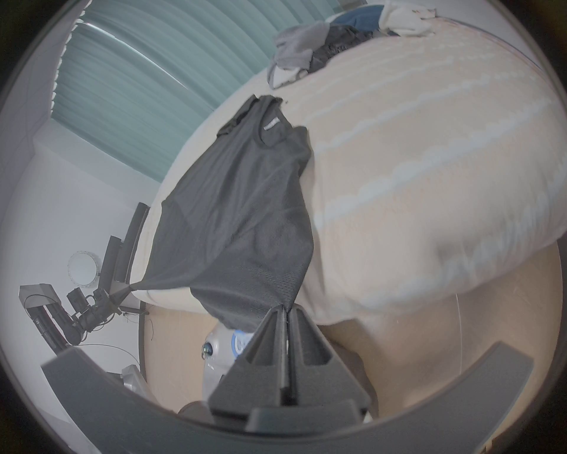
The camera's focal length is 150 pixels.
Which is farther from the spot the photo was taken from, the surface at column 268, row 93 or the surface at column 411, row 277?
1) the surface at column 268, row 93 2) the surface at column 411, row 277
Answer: 1
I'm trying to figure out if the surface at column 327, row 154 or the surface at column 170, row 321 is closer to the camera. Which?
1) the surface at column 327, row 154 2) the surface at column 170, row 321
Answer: 1
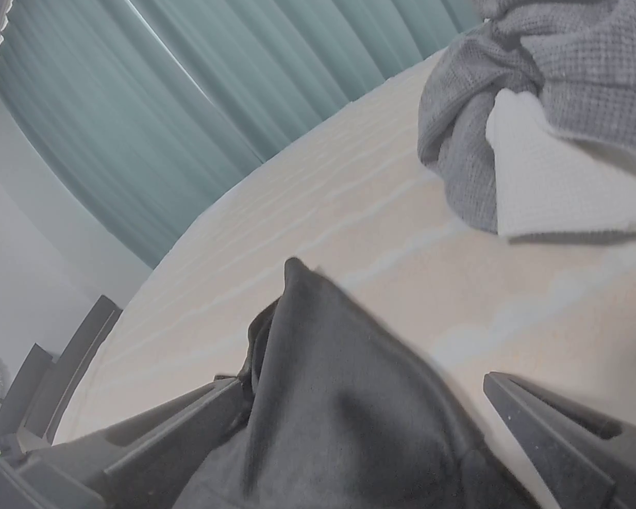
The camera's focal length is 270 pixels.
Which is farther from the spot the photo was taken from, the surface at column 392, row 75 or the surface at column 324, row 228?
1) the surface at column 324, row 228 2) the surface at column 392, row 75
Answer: 2
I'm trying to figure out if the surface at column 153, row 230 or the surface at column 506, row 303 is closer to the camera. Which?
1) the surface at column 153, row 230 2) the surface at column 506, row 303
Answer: 2
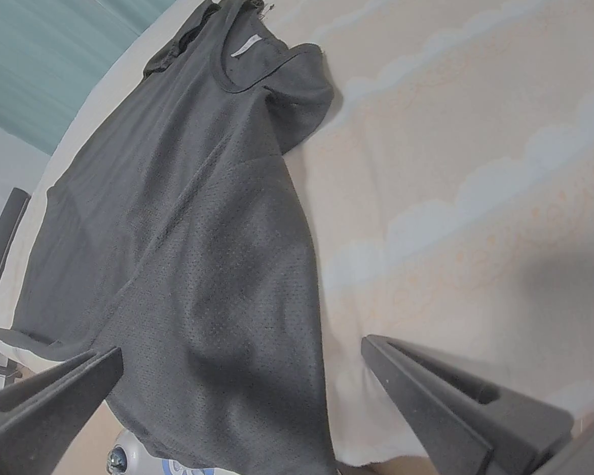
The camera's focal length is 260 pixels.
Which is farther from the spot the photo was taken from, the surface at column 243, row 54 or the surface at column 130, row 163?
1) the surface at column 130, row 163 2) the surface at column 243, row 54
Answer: 1
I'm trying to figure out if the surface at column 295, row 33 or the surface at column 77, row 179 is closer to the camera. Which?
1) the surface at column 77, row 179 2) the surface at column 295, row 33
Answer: 2
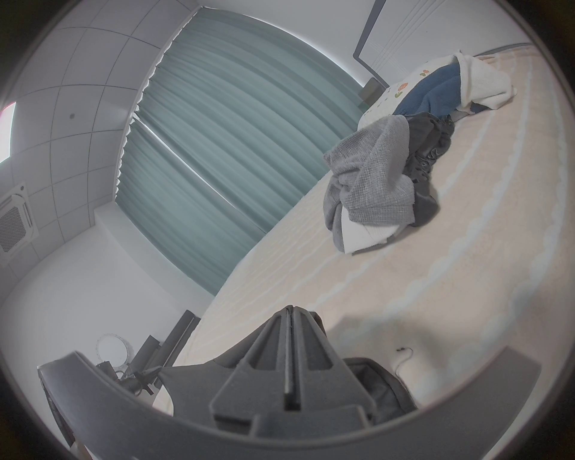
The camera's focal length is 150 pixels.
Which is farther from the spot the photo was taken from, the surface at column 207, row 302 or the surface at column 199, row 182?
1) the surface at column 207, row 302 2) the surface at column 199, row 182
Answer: 1
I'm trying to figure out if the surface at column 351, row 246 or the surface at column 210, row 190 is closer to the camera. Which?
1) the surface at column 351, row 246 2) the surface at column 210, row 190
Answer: 1
